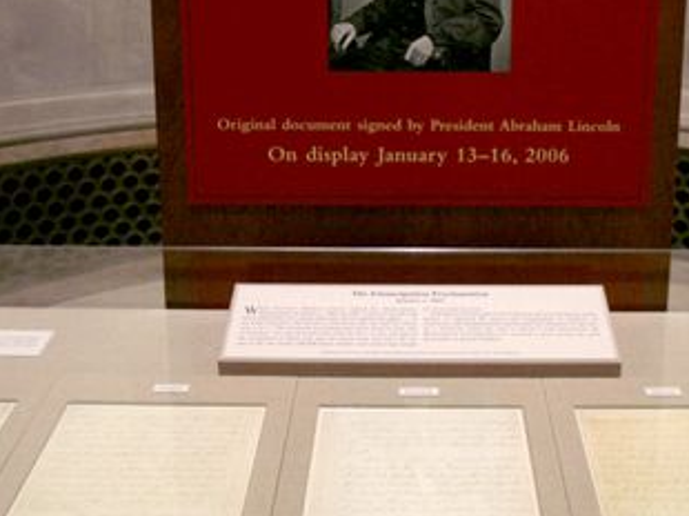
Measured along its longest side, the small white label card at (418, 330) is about 0.6 metres.
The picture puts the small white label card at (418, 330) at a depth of 1.7 metres.
